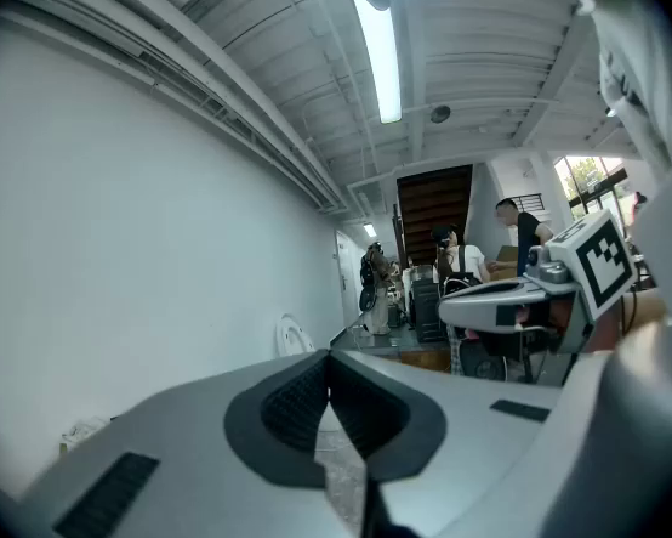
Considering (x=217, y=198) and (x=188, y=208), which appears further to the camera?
(x=217, y=198)

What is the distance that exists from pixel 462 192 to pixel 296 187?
268.0 cm

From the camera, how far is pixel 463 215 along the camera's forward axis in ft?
9.399

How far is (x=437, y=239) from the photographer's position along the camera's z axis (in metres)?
1.385

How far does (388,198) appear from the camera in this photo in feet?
10.466

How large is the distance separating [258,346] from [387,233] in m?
4.478

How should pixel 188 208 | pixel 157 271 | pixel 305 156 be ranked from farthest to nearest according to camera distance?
pixel 305 156, pixel 188 208, pixel 157 271

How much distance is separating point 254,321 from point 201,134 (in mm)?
1502

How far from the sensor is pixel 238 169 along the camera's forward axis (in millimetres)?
1329

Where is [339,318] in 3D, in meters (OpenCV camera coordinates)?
(0.058, 0.891, 3.224)

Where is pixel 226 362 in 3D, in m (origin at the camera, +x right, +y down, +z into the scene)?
(-0.700, 0.617, 1.004)

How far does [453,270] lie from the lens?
1.239 m

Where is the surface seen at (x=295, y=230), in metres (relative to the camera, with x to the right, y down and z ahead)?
(-0.503, -0.483, 2.198)

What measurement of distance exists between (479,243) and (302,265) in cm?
309.5

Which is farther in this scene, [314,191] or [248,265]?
[314,191]

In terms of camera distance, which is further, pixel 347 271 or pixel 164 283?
pixel 347 271

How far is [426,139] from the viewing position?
76.48 inches

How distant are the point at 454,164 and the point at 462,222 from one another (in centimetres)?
124.9

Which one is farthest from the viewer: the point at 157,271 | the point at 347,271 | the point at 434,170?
the point at 347,271

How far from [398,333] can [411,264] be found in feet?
4.758

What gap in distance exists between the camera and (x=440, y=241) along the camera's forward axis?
1.352 metres

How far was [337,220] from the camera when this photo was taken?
158.45 inches

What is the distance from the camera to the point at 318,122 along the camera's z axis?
155.5cm
